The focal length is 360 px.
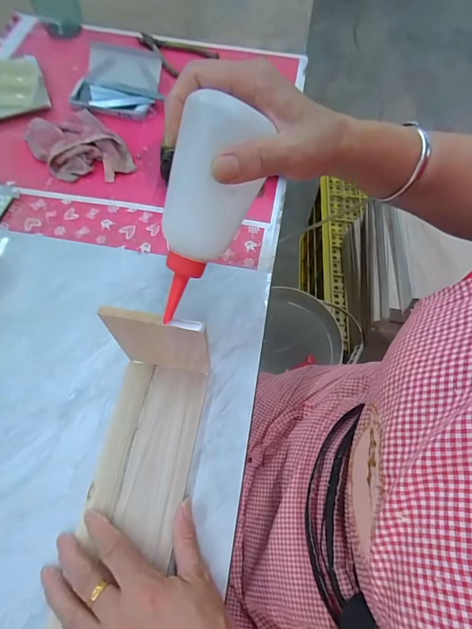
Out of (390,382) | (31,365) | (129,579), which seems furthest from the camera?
(31,365)

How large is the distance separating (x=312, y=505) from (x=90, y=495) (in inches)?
8.24

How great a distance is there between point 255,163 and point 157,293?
240 mm

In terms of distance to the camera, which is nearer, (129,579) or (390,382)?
(390,382)

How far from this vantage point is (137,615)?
0.255 meters

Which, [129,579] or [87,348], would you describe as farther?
[87,348]

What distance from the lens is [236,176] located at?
230mm

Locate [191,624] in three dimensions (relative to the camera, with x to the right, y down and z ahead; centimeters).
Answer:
(-3.3, 22.8, 25.1)

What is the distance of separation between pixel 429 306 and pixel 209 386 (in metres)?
0.229

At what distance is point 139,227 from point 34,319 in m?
0.178

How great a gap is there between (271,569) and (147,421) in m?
0.190

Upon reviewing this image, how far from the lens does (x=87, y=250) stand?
45.7cm

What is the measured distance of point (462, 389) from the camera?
18.0cm

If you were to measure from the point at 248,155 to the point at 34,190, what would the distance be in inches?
17.14

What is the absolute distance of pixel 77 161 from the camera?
1.770ft

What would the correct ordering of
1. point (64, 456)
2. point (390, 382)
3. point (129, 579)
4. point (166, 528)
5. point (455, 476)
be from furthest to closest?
point (64, 456)
point (166, 528)
point (129, 579)
point (390, 382)
point (455, 476)

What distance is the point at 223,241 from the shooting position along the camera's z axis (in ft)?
0.848

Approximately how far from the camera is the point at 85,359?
38.9 cm

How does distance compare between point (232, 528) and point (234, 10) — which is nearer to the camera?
point (232, 528)

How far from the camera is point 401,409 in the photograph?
0.204m

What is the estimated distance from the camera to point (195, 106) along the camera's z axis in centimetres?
22.2

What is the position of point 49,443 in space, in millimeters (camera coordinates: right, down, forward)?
(-184, 128, 351)

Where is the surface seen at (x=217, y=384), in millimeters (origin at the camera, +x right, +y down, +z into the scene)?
(-20, 76, 385)
